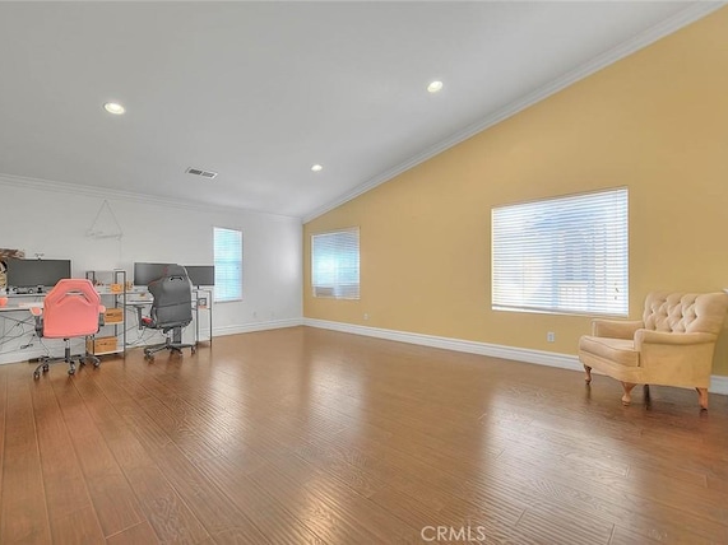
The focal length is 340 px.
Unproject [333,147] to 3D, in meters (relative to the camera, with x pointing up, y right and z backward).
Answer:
(1.82, -0.45, -4.95)

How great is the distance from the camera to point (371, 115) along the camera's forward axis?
4312 millimetres

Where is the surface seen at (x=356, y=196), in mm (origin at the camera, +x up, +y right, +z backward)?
(1519, -163, -6835)

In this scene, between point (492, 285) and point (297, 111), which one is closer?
point (297, 111)

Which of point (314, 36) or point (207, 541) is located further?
point (314, 36)

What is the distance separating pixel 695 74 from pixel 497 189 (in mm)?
2116

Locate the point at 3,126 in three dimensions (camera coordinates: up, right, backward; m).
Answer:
(1.56, -3.85, -3.49)

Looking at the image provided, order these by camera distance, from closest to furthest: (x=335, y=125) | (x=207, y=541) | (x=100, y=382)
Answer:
(x=207, y=541) < (x=100, y=382) < (x=335, y=125)

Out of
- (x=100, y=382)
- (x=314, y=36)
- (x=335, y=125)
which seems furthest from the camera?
(x=335, y=125)

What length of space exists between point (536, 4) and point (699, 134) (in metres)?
2.13

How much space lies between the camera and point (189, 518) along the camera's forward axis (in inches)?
61.3

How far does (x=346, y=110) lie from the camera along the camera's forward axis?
412 centimetres

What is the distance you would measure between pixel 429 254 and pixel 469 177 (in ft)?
4.29

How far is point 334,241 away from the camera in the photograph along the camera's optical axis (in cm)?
731

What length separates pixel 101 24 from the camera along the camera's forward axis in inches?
99.5

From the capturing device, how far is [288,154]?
4.97m

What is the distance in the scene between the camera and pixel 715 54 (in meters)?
3.50

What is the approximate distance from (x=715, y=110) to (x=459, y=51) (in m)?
2.56

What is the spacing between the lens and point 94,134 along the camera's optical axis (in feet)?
12.6

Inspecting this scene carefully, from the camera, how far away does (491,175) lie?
16.1ft

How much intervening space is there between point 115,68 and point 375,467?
384 cm

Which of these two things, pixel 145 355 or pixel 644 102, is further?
pixel 145 355

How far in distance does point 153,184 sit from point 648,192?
21.6ft
